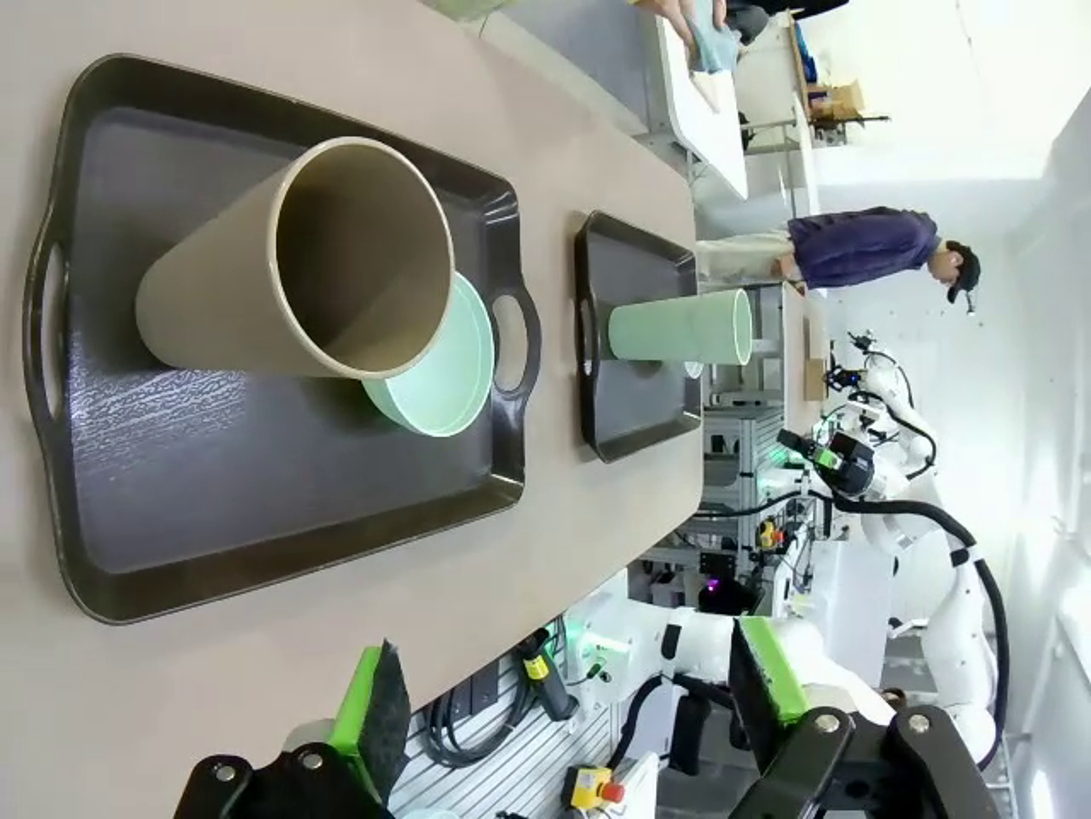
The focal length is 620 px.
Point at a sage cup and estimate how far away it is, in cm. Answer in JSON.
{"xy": [679, 325], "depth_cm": 68.2}
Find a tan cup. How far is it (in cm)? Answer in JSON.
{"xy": [297, 260], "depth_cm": 28.3}
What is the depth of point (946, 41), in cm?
344.7
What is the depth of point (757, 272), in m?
2.594
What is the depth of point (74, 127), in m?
0.213
